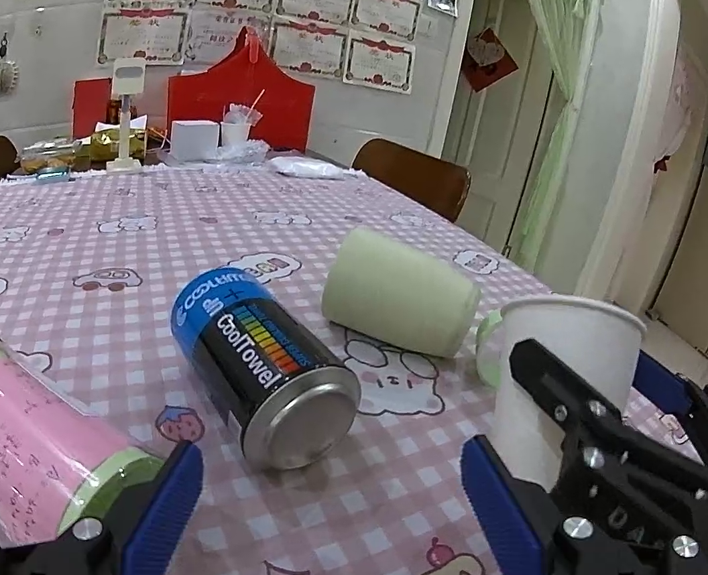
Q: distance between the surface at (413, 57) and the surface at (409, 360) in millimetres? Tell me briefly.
It comes to 1452mm.
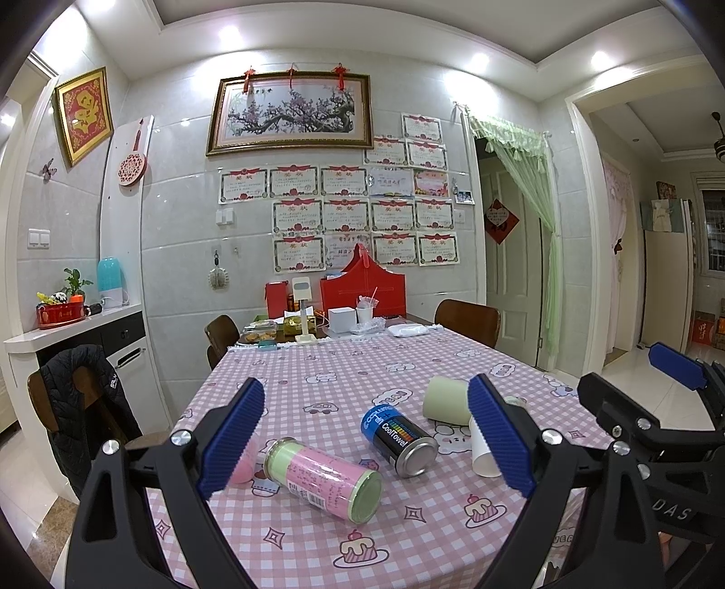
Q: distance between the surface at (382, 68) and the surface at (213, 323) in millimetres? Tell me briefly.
It comes to 1871mm.
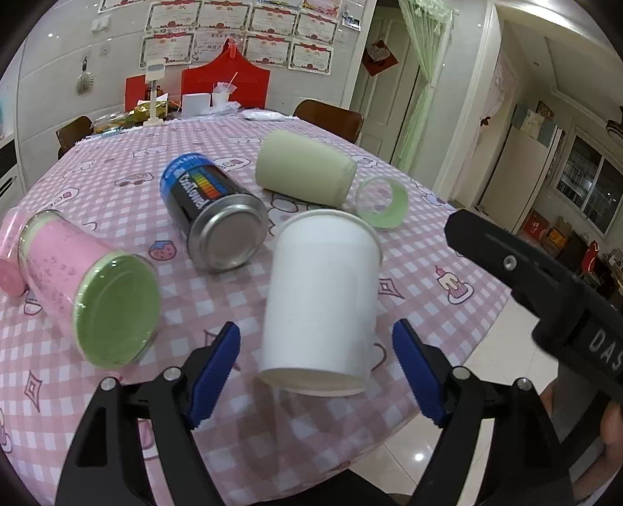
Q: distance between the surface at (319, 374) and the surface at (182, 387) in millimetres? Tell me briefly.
It comes to 56mm.
